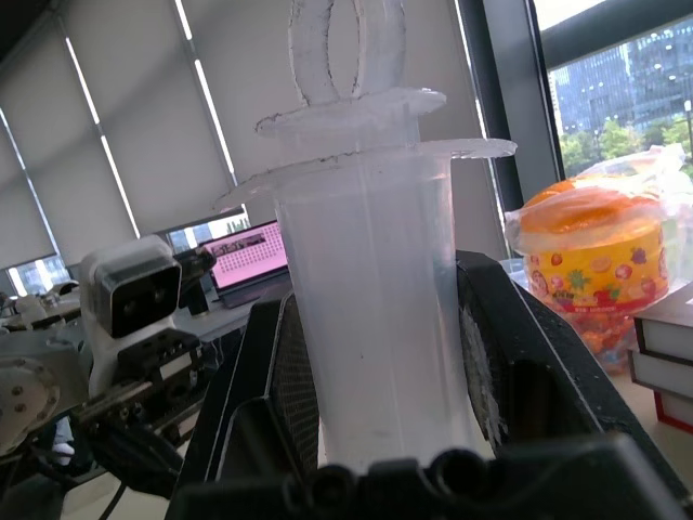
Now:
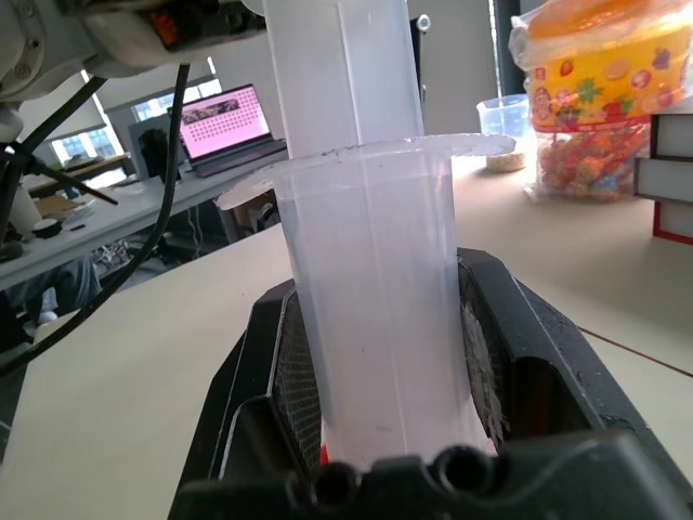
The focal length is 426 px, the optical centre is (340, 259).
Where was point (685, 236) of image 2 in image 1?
[688, 427]
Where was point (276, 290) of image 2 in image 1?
on the gripper
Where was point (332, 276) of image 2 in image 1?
moved
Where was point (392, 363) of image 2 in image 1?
moved
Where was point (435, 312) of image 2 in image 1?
moved
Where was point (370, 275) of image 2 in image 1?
moved
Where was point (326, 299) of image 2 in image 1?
moved
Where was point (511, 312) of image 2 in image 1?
on the gripper
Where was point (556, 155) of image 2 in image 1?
hidden
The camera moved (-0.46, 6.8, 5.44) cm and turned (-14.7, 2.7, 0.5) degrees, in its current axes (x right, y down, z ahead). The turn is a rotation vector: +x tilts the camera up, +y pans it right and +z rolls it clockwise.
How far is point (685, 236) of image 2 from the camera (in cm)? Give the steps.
Same point in image 1: (688, 427)
Lens distortion: too large to triangulate
Estimated depth ≈ 37.0 cm
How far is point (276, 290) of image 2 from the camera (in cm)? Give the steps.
Same point in image 1: it moves with the camera, so can't triangulate
Estimated depth ≈ 9.0 cm
